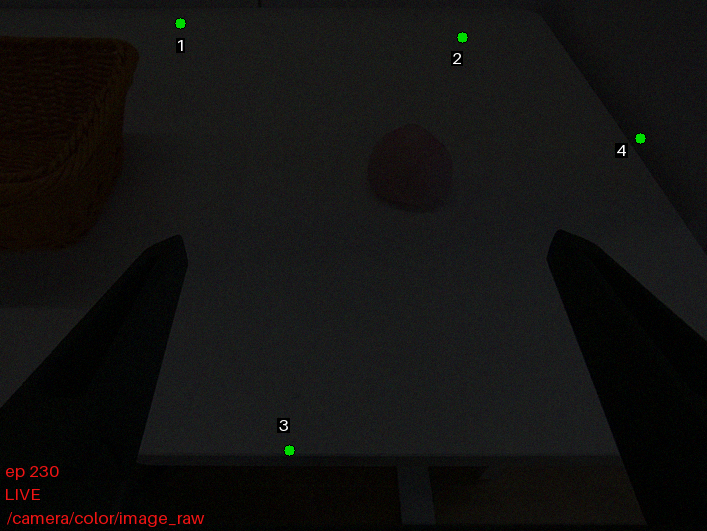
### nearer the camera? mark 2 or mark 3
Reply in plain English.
Going with mark 3.

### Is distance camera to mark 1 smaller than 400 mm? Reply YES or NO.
NO

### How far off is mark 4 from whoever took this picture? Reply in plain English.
547 mm from the camera.

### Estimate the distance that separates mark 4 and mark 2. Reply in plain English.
Just about 259 mm.

